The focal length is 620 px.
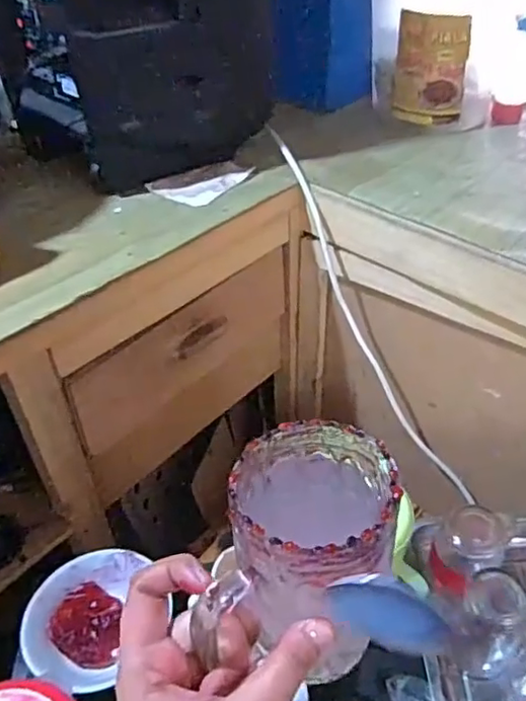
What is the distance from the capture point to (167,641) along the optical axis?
0.272 metres

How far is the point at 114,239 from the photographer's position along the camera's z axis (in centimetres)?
82.2

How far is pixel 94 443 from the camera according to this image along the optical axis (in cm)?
85.4

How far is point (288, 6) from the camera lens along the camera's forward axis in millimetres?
1093

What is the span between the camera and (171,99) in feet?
2.936

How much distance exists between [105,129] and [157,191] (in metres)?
0.106

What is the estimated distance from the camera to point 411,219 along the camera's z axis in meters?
0.841

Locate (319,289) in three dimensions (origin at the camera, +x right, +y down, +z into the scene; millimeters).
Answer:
(96, -101, 1017)

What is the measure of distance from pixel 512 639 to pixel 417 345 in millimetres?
460

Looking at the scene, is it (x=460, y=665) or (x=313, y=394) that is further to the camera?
(x=313, y=394)

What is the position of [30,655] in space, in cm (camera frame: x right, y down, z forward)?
(-24.2, 32.2, 66.5)

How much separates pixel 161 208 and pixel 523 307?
507mm

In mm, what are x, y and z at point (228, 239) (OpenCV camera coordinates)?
(-46, -155, 878)

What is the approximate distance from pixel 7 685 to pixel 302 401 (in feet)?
2.543

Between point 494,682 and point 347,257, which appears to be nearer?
point 494,682

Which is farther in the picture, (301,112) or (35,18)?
(301,112)

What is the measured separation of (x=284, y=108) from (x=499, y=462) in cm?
74.4

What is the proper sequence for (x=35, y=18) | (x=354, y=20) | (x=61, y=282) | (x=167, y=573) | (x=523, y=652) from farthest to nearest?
(x=354, y=20) → (x=35, y=18) → (x=61, y=282) → (x=523, y=652) → (x=167, y=573)

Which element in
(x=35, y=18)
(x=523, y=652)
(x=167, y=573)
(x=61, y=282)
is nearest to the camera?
(x=167, y=573)

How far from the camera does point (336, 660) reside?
0.302m

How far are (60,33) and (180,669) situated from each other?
815 mm

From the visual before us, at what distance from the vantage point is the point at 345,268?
954 millimetres

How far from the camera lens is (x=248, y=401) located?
119.9cm
